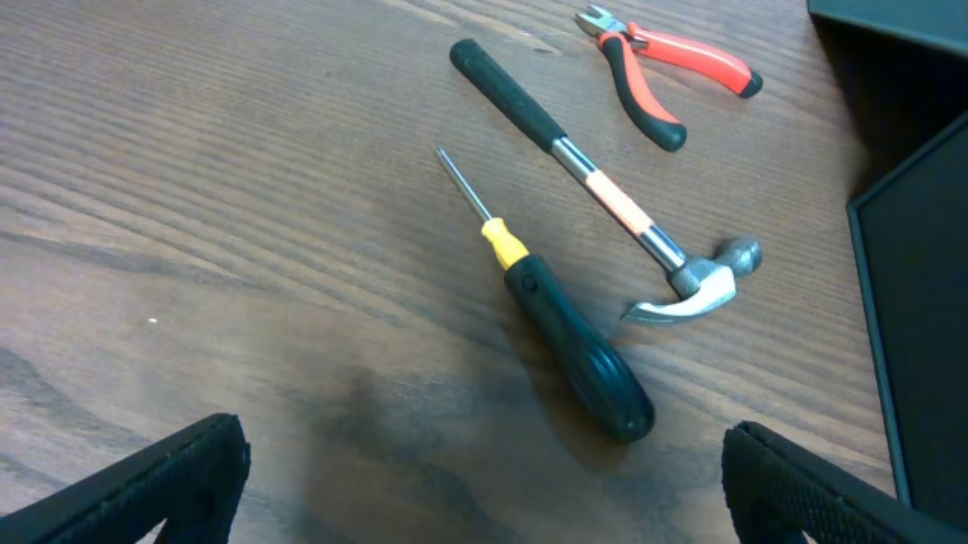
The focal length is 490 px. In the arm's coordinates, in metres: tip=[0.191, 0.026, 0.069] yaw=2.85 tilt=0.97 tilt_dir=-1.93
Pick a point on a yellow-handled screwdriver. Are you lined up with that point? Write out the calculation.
Yellow-handled screwdriver: at (599, 375)
Spot straight below the gripper: (460, 487)
Error right in the picture ≈ 0.046 m
Error up in the picture ≈ 0.035 m
Picture right, in the arm's axes = (cos(yaw), sin(yaw)) = (cos(2.85), sin(2.85)) = (-0.958, 0.287)
Picture up, in the arm's axes = (-sin(yaw), cos(yaw)) = (-0.287, -0.958)
Move = error right × picture right + error up × picture up = 0.046 × (-0.958, 0.287) + 0.035 × (-0.287, -0.958) = (-0.054, -0.020) m
Target = tip + move = (0.191, 0.026) + (-0.054, -0.020) = (0.137, 0.006) m
Distance to move = √((-0.054)² + (-0.020)²) = 0.058 m
Lined up (within 0.02 m)? 0.058 ≥ 0.02, so no
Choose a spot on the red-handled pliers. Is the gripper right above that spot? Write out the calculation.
Red-handled pliers: at (623, 38)
Spot straight below the gripper: (460, 487)
Error right in the picture ≈ 0.082 m
Error up in the picture ≈ 0.228 m
Picture right, in the arm's axes = (cos(yaw), sin(yaw)) = (cos(2.85), sin(2.85)) = (-0.958, 0.287)
Picture up, in the arm's axes = (-sin(yaw), cos(yaw)) = (-0.287, -0.958)
Move = error right × picture right + error up × picture up = 0.082 × (-0.958, 0.287) + 0.228 × (-0.287, -0.958) = (-0.144, -0.195) m
Target = tip + move = (0.191, 0.026) + (-0.144, -0.195) = (0.047, -0.169) m
Distance to move = √((-0.144)² + (-0.195)²) = 0.242 m
Lined up (within 0.02 m)? 0.242 ≥ 0.02, so no
